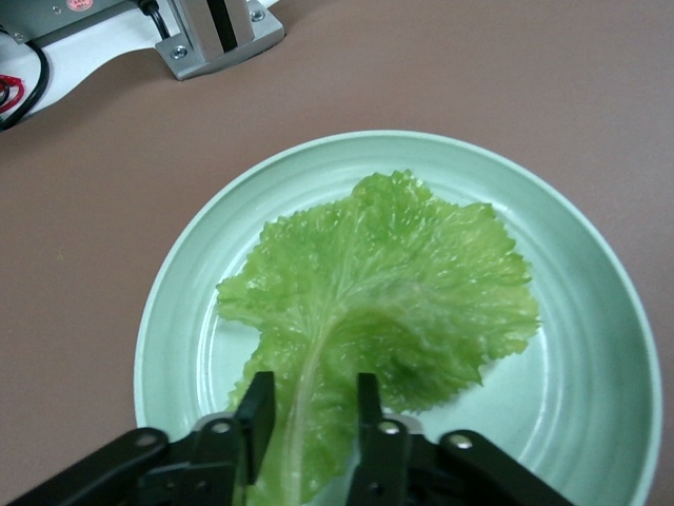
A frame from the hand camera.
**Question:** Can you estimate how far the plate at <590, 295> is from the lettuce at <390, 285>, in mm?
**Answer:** 87

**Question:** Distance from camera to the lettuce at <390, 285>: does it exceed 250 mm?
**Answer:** No.

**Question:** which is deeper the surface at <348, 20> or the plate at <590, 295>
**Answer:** surface at <348, 20>

